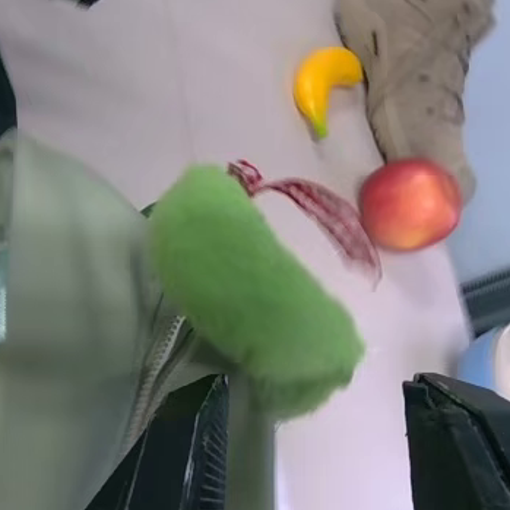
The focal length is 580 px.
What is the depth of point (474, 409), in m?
0.08
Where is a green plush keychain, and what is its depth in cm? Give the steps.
Pixel: (246, 294)
Edges: (165, 193), (331, 393)
Size in the image = √((331 − 165)² + (393 − 193)²) = 260 px
True size ≈ 5.1 cm
Distance = focal length × true size ÷ size in the image = 580 × 5.1 ÷ 260 = 11.4 cm
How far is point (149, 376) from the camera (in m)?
0.12
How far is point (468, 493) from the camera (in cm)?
6.9
